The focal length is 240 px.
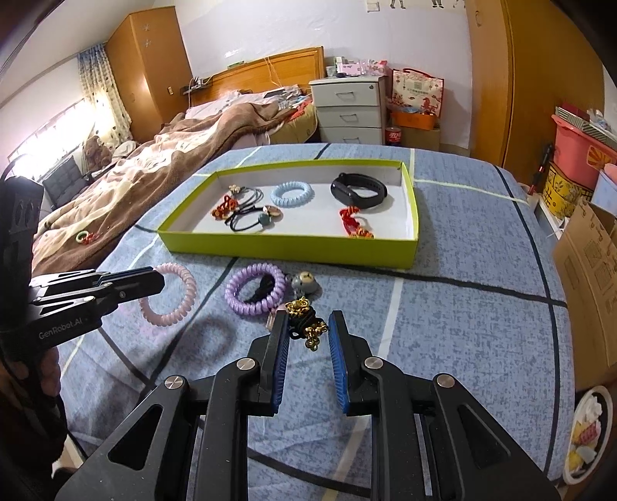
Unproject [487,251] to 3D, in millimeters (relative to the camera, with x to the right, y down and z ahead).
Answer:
(174, -8, 181)

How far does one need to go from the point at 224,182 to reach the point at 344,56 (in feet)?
5.40

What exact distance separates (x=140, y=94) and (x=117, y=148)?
0.65 metres

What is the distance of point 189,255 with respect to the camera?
0.25m

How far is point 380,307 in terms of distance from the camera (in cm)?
16.9

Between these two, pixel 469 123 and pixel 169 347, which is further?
pixel 469 123

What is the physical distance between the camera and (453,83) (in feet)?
3.42

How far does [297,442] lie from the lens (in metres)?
0.11

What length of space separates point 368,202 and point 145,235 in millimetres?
321

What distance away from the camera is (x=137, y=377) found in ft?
0.48

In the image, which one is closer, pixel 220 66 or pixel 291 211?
pixel 291 211

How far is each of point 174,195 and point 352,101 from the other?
1.15 metres

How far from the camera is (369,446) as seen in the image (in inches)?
4.05

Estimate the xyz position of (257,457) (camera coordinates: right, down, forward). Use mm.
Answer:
(-30, 121, 105)

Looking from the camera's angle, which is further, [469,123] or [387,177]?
[469,123]

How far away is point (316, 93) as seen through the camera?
1.12 m

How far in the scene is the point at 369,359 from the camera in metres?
0.08
